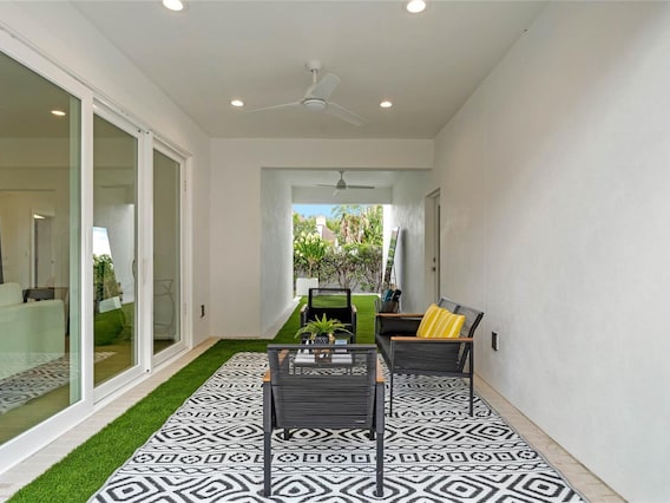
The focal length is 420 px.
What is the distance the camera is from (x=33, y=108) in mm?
2635

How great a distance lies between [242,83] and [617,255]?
3530 mm

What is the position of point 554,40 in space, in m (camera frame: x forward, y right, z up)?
(2.72, 1.44, 1.38)

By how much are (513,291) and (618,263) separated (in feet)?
4.23

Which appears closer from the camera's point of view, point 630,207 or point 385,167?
point 630,207

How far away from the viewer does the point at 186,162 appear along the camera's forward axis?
5309 mm

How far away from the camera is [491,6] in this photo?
9.12 ft

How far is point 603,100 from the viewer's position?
2195 mm

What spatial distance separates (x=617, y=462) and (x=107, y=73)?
4238 mm

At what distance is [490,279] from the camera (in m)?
3.84

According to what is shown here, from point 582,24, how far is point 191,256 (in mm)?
4612

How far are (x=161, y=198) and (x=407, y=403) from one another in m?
3.30

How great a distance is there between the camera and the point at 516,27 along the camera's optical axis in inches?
121

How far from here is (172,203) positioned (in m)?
4.93

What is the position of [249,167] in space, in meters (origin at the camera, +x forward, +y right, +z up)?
(6.12, -1.25, 1.23)

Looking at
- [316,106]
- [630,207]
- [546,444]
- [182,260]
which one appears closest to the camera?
[630,207]

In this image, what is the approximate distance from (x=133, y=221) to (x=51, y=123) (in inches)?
51.4

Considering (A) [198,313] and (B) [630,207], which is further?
(A) [198,313]

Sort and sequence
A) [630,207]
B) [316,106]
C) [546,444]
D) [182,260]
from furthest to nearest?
[182,260] > [316,106] > [546,444] > [630,207]

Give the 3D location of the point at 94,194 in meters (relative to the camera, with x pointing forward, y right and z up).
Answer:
(3.26, -1.85, 0.44)

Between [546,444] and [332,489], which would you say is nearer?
[332,489]

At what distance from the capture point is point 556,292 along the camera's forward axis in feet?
8.76

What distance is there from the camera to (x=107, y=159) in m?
3.49
